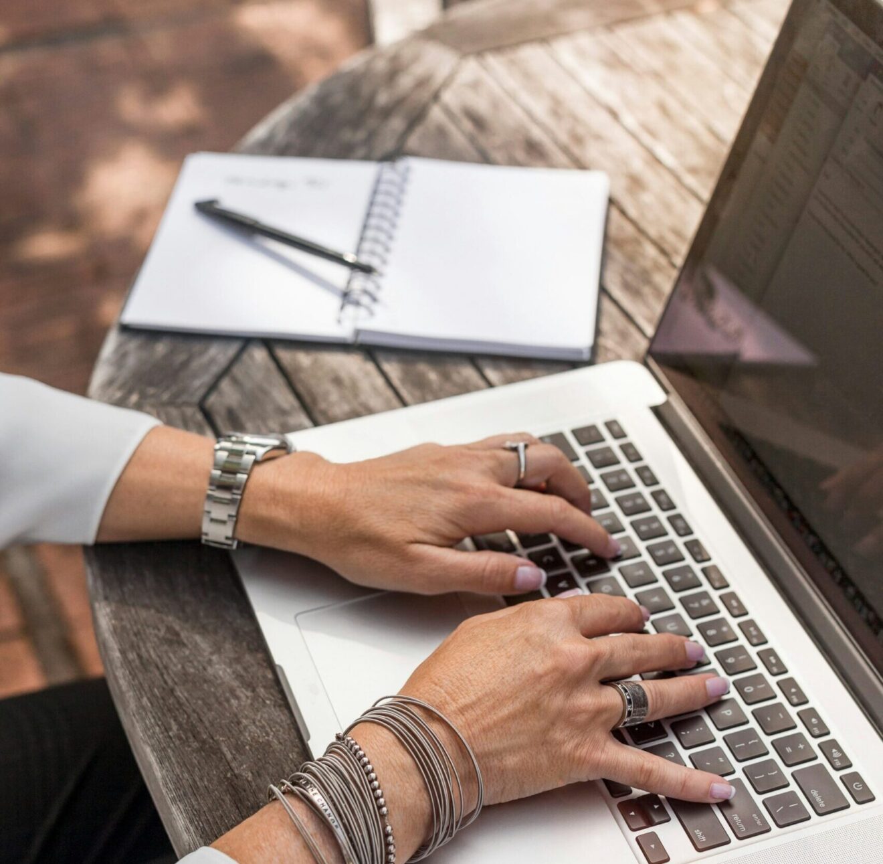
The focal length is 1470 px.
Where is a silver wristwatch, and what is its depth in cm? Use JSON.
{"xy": [234, 482], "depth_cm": 80.1}
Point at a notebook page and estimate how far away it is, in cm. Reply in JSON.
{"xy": [253, 264], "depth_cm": 92.6}
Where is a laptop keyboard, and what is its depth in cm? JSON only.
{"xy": [731, 639], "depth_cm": 76.0}
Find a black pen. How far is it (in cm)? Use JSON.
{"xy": [281, 237], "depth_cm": 93.0}
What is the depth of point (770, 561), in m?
0.79
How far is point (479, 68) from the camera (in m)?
1.07
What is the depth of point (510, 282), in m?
0.92
